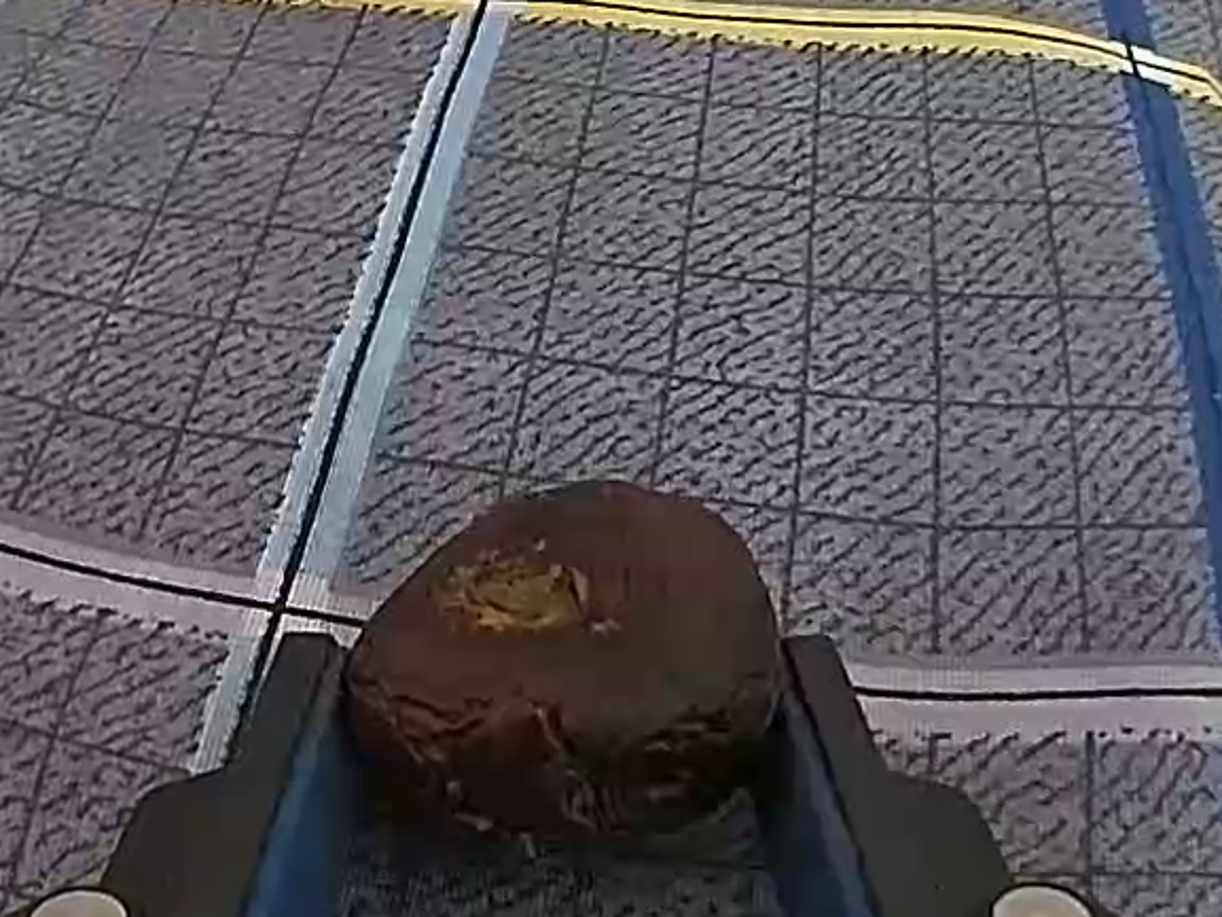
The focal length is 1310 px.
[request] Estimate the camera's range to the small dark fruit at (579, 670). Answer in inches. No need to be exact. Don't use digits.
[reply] four inches
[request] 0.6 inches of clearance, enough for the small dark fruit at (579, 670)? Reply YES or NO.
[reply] NO
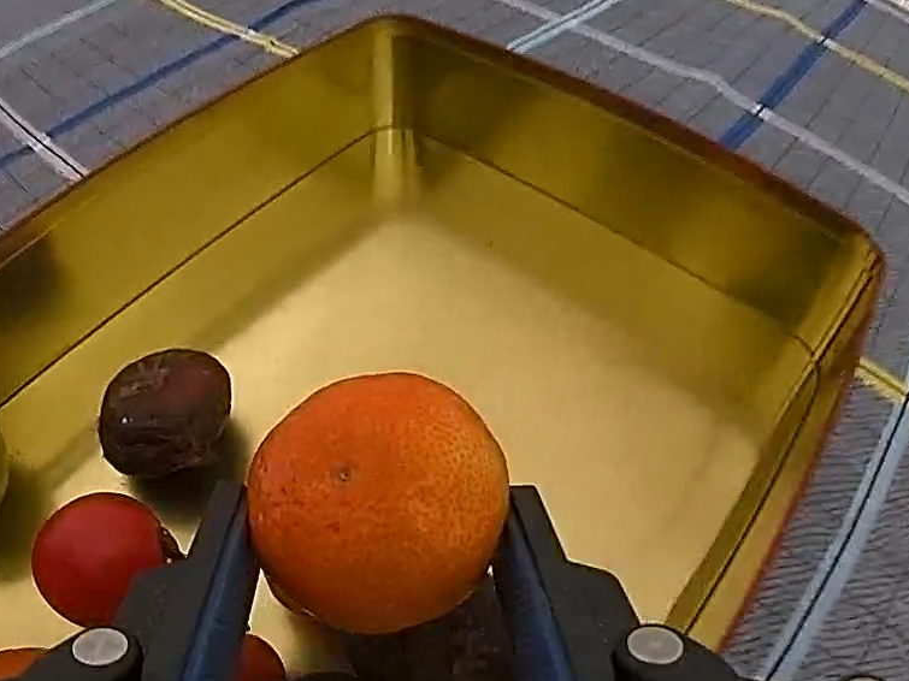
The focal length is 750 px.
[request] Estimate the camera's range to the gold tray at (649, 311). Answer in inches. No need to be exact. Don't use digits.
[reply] eight inches
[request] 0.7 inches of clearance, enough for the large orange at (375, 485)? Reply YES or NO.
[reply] NO
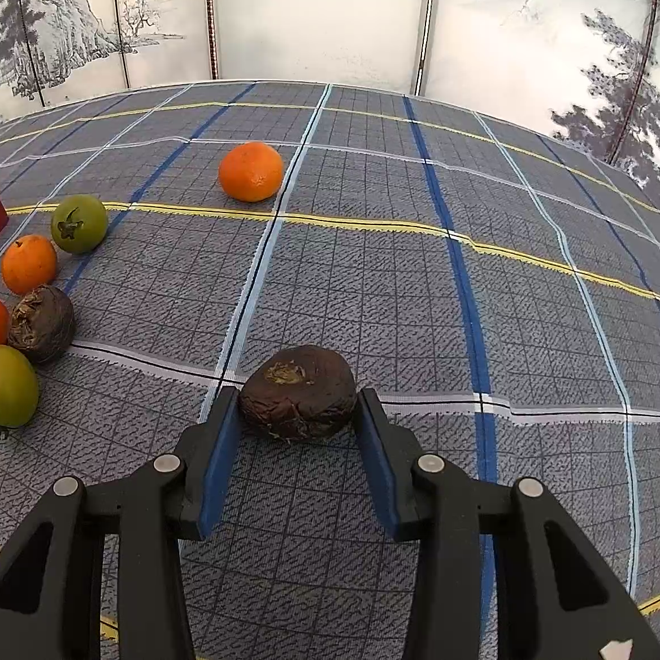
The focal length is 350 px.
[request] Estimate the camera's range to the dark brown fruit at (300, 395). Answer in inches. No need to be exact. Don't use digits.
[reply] four inches
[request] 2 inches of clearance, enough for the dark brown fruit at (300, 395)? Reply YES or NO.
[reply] YES
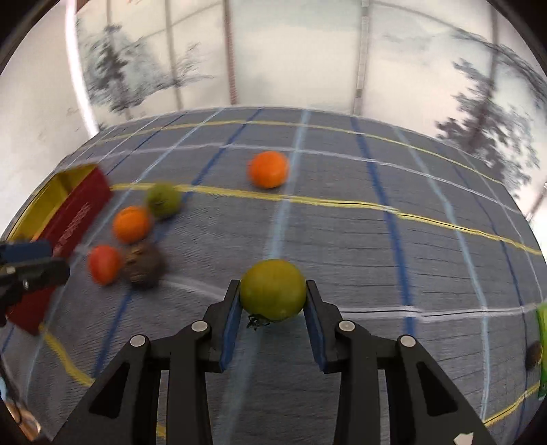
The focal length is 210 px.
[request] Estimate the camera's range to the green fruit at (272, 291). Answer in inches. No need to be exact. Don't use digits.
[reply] four inches
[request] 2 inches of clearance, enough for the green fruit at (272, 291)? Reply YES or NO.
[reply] YES
